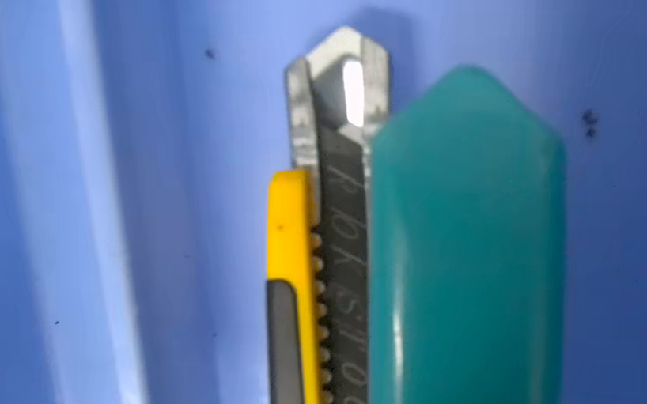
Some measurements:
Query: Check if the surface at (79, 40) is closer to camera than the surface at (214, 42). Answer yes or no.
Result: yes
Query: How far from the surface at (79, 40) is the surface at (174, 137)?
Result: 2.8 centimetres
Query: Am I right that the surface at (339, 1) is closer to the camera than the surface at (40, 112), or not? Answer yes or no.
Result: yes
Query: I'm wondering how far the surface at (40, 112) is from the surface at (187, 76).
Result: 10.1 centimetres
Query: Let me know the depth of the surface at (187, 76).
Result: 12.4 centimetres
